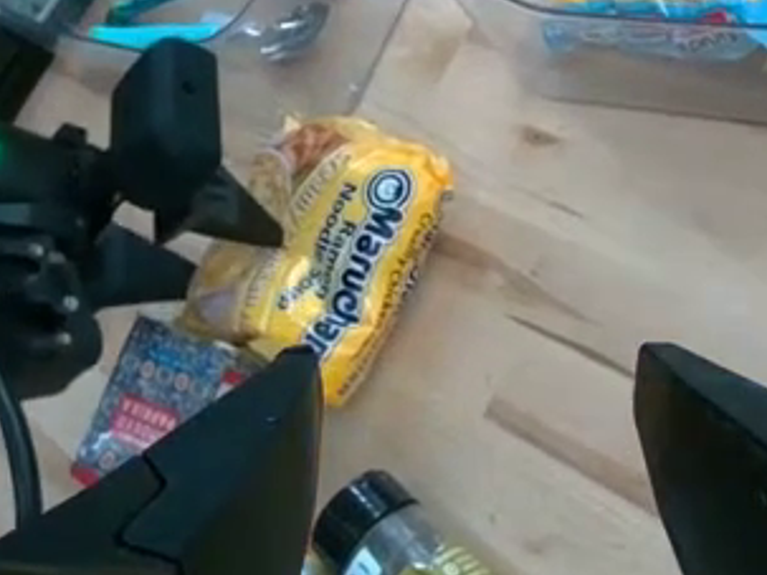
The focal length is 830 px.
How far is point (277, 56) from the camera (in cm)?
48.1
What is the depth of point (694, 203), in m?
0.35
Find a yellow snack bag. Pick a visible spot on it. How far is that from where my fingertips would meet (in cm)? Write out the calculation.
Where the fingertips would meet: pixel (497, 394), depth: about 10.9 cm
Yellow snack bag: pixel (353, 183), depth: about 36.9 cm
Ahead = object depth - fingertip depth = 36.9 - 10.9 = 26.0 cm
Right of the fingertips: about -4.0 cm
Down from the fingertips: about -5.0 cm
Total distance = sqrt(ahead^2 + right^2 + down^2) = sqrt(26.0^2 + (-4.0)^2 + (-5.0)^2) = 26.8 cm
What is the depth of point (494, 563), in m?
0.33
